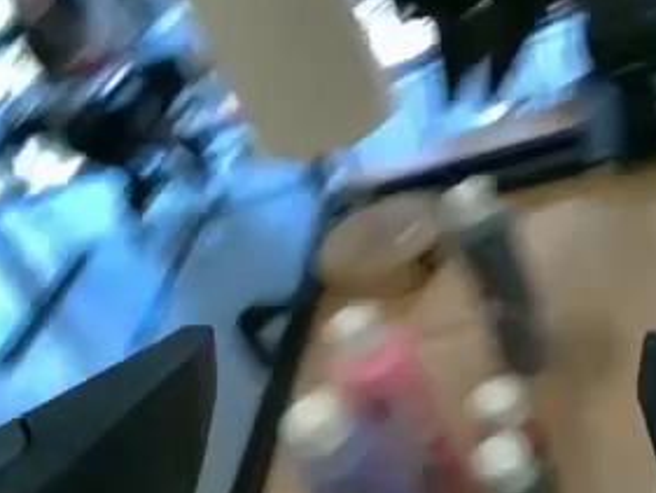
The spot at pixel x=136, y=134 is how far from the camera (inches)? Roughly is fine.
106 in
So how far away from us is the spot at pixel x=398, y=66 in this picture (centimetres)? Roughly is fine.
68 cm
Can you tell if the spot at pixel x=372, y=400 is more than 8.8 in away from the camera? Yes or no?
Yes
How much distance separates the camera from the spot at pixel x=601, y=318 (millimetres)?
610 mm
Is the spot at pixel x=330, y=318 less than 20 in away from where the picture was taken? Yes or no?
No
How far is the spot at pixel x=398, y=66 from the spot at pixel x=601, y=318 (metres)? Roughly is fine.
0.28 m
